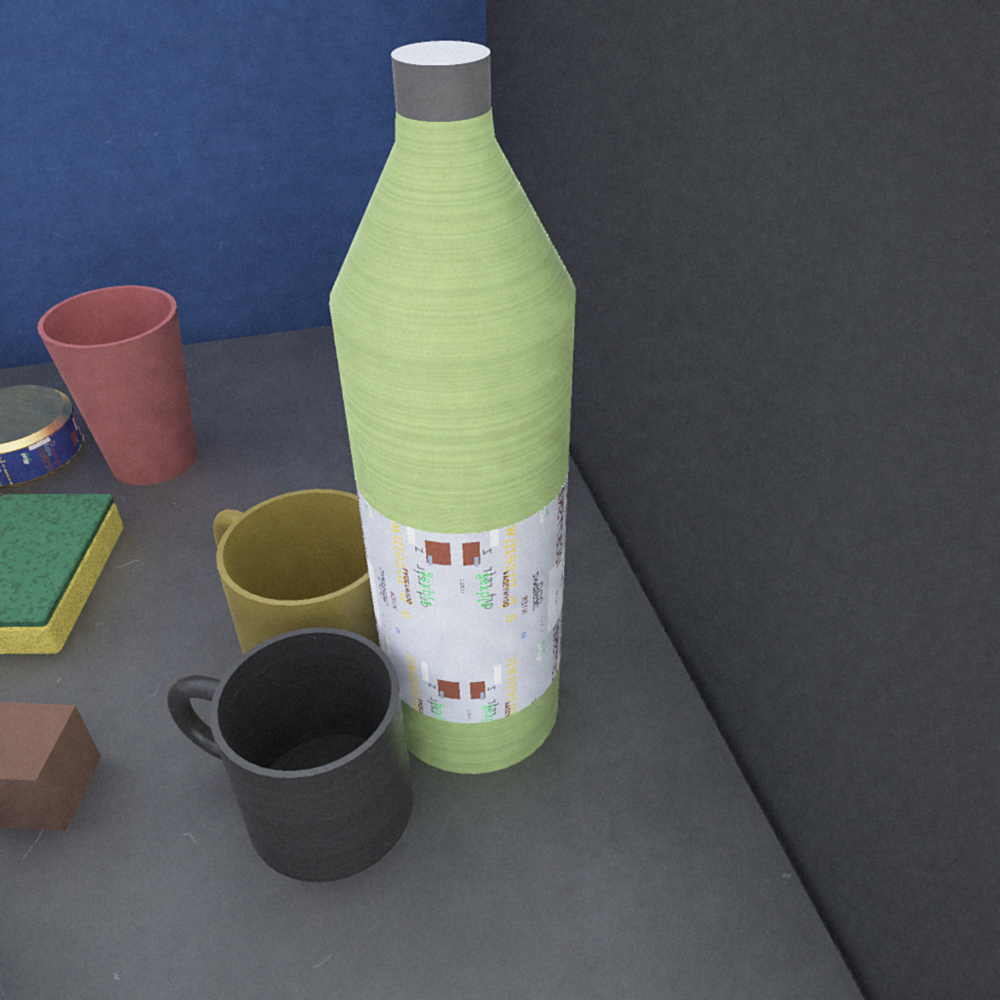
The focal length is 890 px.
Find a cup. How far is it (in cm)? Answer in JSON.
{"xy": [126, 378], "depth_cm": 55.3}
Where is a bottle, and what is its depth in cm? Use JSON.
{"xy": [459, 420], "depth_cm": 30.3}
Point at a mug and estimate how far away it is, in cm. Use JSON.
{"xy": [306, 726], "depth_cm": 43.8}
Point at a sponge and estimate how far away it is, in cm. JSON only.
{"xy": [50, 564], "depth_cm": 51.2}
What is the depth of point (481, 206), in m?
0.280
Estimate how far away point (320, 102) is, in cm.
68.6
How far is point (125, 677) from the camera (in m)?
0.483
